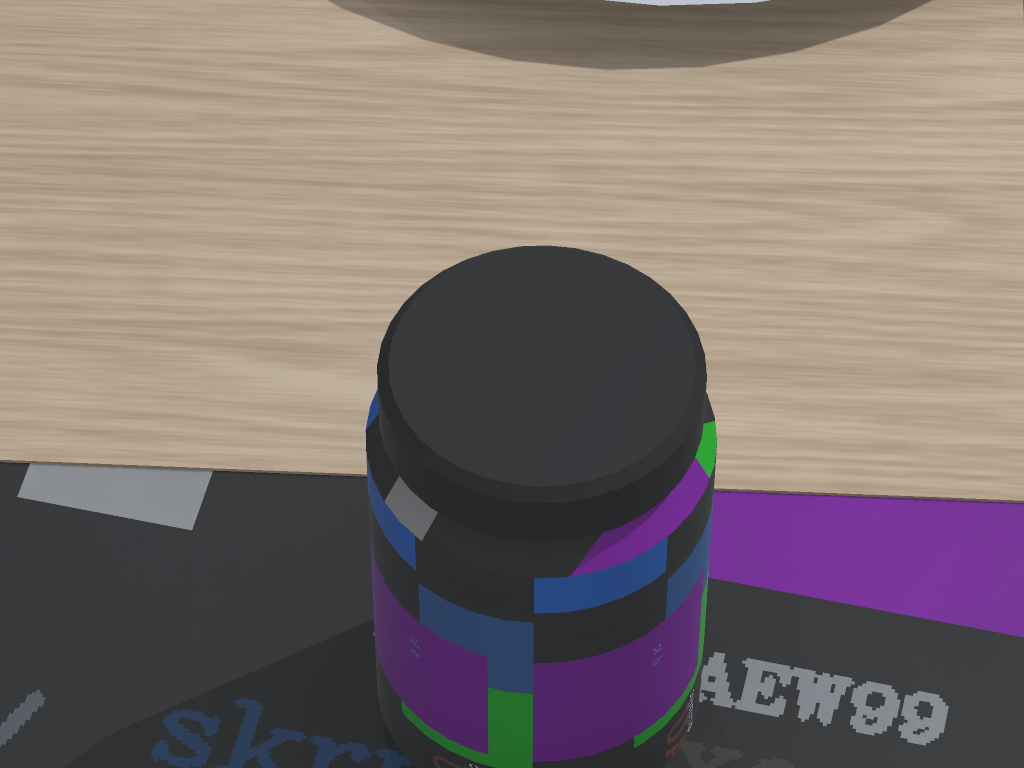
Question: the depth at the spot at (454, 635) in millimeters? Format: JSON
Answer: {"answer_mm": 697}

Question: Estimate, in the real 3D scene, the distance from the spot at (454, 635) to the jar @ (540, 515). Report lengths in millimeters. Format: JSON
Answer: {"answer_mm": 40}

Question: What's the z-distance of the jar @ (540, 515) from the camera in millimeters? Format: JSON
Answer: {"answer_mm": 667}

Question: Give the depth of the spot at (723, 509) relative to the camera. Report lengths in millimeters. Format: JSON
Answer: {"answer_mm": 786}

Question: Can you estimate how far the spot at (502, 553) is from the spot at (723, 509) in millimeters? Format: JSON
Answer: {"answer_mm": 118}

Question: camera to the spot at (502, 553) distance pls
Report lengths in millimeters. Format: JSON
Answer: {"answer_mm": 677}

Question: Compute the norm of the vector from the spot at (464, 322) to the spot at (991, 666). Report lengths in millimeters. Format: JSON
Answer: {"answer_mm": 142}

